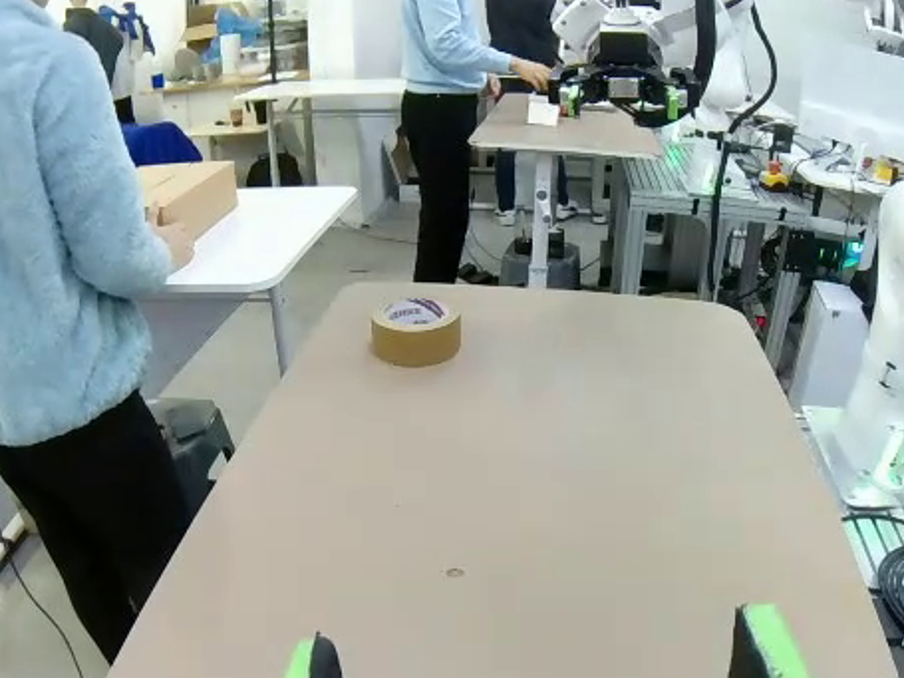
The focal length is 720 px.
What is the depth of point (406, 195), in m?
4.364
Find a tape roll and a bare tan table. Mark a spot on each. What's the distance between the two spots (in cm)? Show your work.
Tape roll: at (416, 329), depth: about 83.1 cm
Bare tan table: at (527, 502), depth: about 64.2 cm
Gap in the image plane: about 21.8 cm
Depth gap = 83.1 - 64.2 = 18.9 cm
Distance = sqrt(gap in the image plane^2 + depth gap^2) = sqrt(21.8^2 + 18.9^2) = 28.9 cm
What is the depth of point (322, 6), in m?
3.484
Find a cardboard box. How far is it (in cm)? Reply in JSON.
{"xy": [185, 193], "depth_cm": 121.5}
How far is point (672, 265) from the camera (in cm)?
329.2
